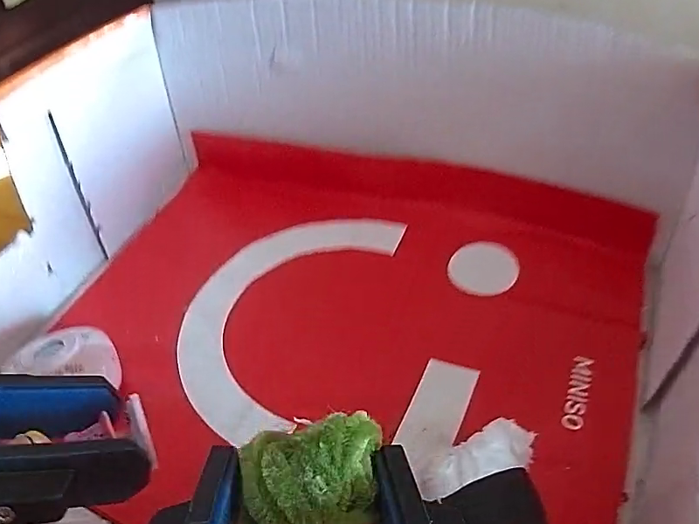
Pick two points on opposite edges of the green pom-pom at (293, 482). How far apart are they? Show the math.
True size: about 2.6 cm
Edges: (243, 484), (374, 481)
Size in pixels = sqrt((374 - 243)^2 + (484 - 481)^2) = 131 px
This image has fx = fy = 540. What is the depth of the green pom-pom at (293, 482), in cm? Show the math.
Depth = focal length * true size / size in pixels = 540 * 2.6 / 131 = 10.7 cm
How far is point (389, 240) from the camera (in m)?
0.25
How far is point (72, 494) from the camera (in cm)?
11.9
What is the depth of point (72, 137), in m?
0.22
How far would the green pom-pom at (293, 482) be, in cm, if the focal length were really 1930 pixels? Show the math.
Depth = focal length * true size / size in pixels = 1930 * 2.6 / 131 = 38.3 cm
